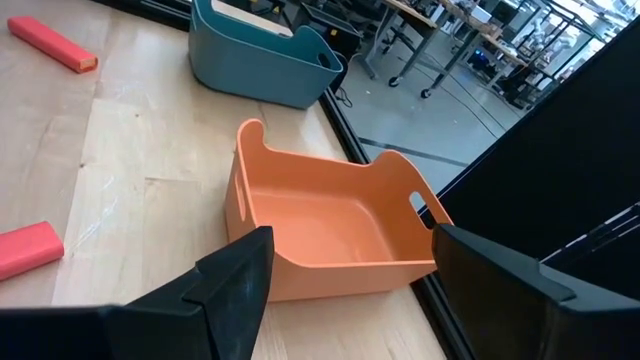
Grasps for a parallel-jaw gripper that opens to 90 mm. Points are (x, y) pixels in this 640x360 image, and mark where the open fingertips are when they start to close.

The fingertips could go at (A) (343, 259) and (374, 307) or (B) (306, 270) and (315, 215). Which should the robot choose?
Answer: A

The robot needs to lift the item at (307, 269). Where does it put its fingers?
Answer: [[336, 256], [362, 312]]

